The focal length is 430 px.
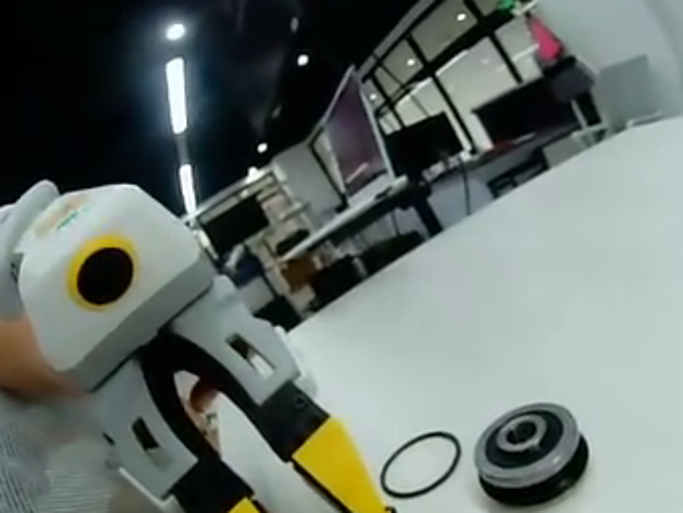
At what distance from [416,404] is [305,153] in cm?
480.1

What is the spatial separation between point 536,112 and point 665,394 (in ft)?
9.12

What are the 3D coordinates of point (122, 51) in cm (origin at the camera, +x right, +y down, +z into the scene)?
(-132.8, -132.1, 217.7)

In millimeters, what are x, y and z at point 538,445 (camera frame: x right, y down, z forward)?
(68, 63, 126)

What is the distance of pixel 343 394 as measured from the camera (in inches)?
12.09

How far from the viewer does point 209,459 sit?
132 mm

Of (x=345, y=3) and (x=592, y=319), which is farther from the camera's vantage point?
(x=345, y=3)

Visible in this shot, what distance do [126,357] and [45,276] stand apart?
0.06 meters

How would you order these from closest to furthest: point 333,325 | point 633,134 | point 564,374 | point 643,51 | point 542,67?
1. point 564,374
2. point 333,325
3. point 633,134
4. point 643,51
5. point 542,67

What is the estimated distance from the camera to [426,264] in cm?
55.3

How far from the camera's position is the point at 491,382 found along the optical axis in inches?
8.55

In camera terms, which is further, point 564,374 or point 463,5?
point 463,5

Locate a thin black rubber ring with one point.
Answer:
(420, 463)

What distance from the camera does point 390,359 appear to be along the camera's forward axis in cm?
32.1

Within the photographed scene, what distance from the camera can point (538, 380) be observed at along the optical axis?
0.637ft

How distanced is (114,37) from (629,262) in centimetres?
267.4

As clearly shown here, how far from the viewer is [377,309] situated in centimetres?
47.6

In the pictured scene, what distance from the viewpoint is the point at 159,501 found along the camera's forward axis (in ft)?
0.41
